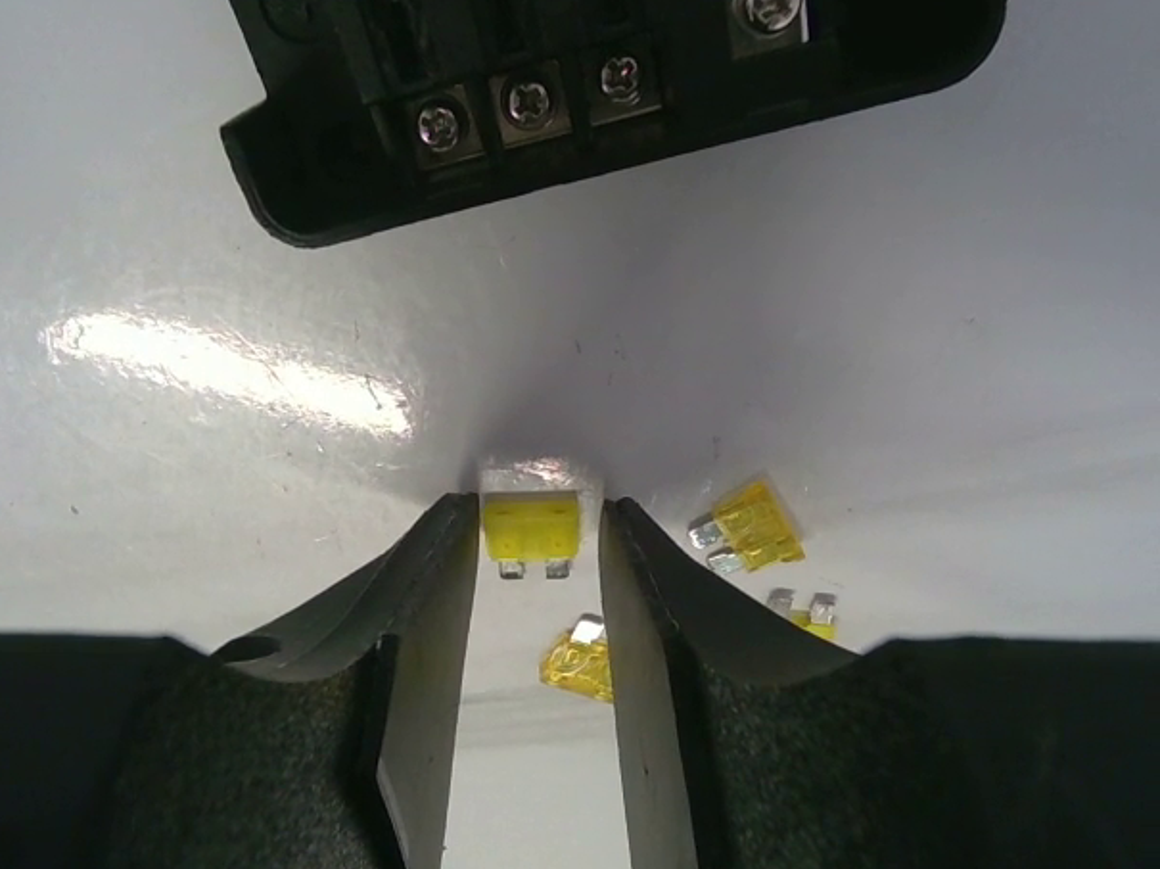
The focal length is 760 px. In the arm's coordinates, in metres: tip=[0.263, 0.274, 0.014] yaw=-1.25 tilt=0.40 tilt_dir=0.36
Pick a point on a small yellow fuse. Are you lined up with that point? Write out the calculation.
Small yellow fuse: at (748, 520)
Spot straight below the gripper: (523, 512)
Offset right in the picture ≈ 0.045 m
Offset up in the picture ≈ -0.002 m
Picture right, in the arm's axes = (cos(yaw), sin(yaw)) = (cos(-1.25), sin(-1.25)) = (0.315, -0.949)
Picture up, in the arm's axes = (-sin(yaw), cos(yaw)) = (0.949, 0.315)
Move = offset right × picture right + offset up × picture up = 0.045 × (0.315, -0.949) + (-0.002) × (0.949, 0.315) = (0.012, -0.043) m
Goal = tip + move = (0.263, 0.274) + (0.012, -0.043) = (0.275, 0.231) m
Length of the move = √(0.012² + (-0.043)²) = 0.045 m
Lined up (within 0.02 m)? 0.045 ≥ 0.02, so no
